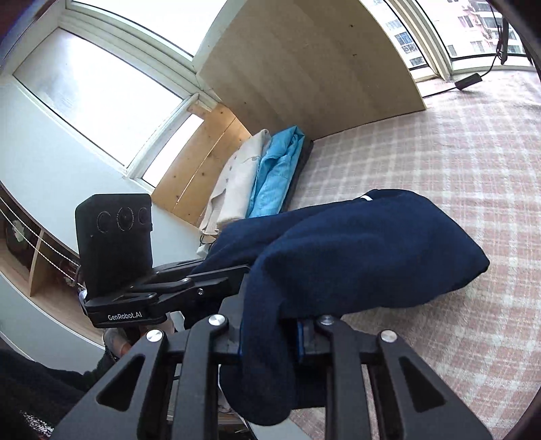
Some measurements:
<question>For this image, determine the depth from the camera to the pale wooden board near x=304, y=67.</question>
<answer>35.9 cm</answer>
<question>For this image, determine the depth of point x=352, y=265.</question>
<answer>8.9 cm</answer>
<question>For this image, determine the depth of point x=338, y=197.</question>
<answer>35.9 cm</answer>
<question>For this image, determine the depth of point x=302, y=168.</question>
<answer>49.8 cm</answer>
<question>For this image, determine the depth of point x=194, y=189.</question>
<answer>64.7 cm</answer>
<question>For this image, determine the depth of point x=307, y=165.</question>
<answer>49.7 cm</answer>
